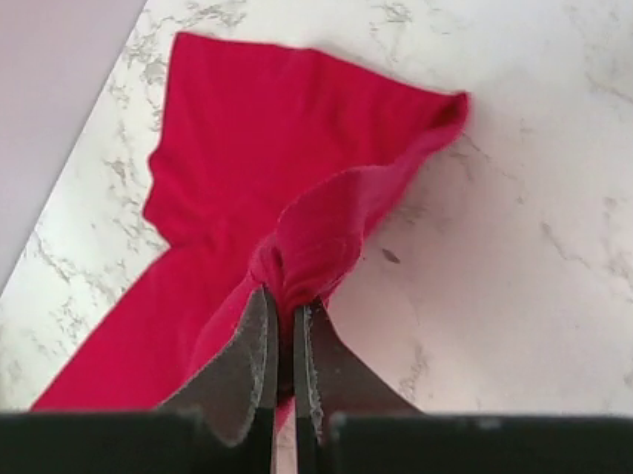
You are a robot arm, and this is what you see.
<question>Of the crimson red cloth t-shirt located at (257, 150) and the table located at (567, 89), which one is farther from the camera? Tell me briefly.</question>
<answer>the crimson red cloth t-shirt</answer>
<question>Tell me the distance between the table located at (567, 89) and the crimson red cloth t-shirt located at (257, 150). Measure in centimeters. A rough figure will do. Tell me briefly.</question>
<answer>Around 21 cm, point to point.</answer>
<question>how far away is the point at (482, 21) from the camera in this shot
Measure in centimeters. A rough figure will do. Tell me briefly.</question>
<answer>About 31 cm from the camera.</answer>
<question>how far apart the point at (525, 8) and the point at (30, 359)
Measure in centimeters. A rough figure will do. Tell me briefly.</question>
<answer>The distance is about 62 cm.</answer>
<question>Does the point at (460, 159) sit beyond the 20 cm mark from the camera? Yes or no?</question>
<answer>yes</answer>
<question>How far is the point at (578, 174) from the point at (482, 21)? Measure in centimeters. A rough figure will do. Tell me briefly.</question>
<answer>~10 cm</answer>
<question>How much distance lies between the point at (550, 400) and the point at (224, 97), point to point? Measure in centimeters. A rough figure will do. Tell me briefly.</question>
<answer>Somewhere around 30 cm.</answer>
